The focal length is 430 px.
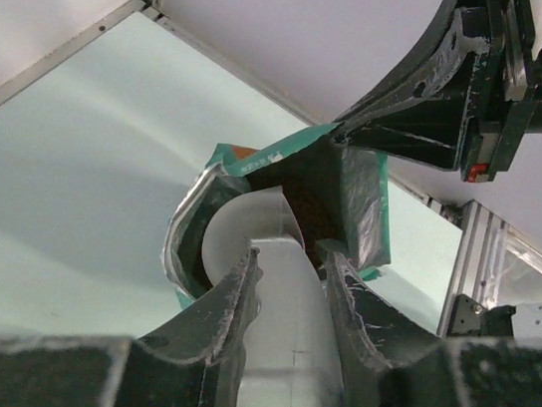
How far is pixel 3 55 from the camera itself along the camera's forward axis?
0.592 m

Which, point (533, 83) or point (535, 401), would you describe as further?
point (533, 83)

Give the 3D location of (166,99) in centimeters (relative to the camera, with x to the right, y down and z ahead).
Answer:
(-16.3, -16.5, 69.3)

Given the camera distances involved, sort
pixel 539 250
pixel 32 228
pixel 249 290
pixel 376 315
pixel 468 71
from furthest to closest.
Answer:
1. pixel 539 250
2. pixel 32 228
3. pixel 468 71
4. pixel 249 290
5. pixel 376 315

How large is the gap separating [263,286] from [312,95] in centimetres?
73.2

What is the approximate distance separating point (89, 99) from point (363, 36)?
1.422 feet

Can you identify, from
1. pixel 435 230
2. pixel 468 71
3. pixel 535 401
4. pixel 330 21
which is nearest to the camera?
pixel 535 401

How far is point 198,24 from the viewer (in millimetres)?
817

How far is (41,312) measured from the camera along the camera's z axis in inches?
19.61

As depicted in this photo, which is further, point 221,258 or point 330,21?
point 330,21

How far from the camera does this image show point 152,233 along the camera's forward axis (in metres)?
0.582

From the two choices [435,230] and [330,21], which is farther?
[435,230]

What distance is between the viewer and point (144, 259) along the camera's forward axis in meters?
0.563

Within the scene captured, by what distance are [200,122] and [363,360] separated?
0.657 metres

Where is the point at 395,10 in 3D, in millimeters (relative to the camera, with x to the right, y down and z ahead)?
(187, -290, 631)

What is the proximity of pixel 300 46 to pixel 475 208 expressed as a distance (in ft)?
1.491

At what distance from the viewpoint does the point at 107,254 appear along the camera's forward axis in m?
0.550

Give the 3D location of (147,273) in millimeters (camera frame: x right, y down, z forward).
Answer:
(-155, 89, 555)

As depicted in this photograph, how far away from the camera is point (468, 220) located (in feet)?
2.594

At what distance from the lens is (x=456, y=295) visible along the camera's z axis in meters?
0.690

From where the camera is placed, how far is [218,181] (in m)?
0.257

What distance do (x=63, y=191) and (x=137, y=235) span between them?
110mm

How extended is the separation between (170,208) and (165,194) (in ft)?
0.080
